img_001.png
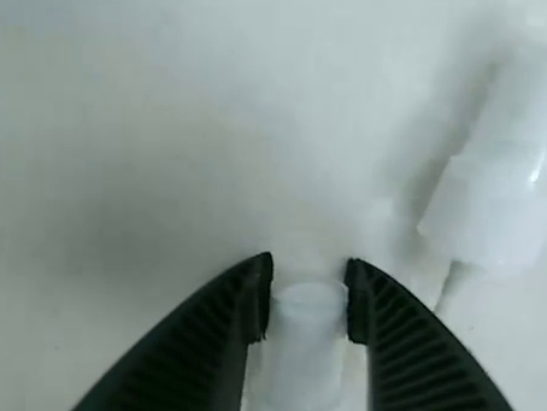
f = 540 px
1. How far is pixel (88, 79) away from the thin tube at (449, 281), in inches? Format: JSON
{"answer_in": 4.1}
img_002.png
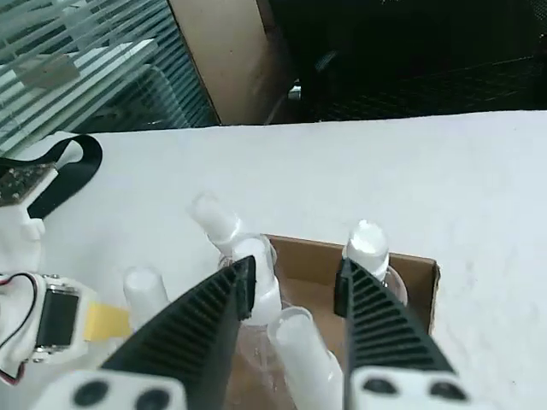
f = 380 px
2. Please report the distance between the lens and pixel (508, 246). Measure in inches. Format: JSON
{"answer_in": 13.0}
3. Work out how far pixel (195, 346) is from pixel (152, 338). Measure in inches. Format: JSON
{"answer_in": 0.4}
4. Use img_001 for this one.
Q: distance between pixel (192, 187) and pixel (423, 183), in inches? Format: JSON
{"answer_in": 2.3}
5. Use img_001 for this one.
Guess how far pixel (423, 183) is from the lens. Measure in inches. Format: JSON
{"answer_in": 5.3}
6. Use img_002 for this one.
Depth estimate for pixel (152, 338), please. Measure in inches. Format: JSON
{"answer_in": 3.6}
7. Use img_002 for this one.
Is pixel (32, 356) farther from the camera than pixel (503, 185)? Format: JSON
{"answer": false}
